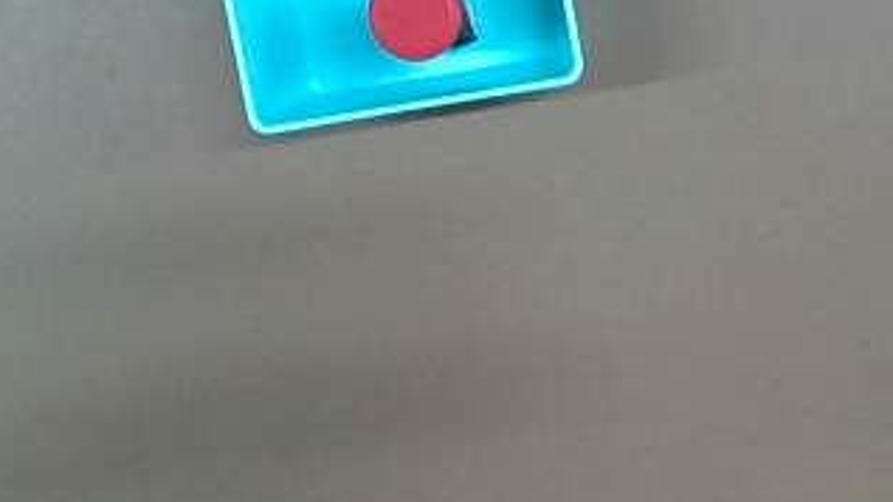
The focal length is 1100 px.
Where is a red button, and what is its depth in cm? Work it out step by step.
Pixel: (418, 9)
Endpoints: (370, 14), (463, 14)
Size in pixels = 463 - 370 = 93 px
Physical size ≈ 3.8 cm
Depth = focal length × physical size / size in pixels = 1100 × 3.8 / 93 = 44.9 cm
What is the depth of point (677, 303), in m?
0.54
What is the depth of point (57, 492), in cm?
56.3
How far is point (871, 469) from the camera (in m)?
0.55
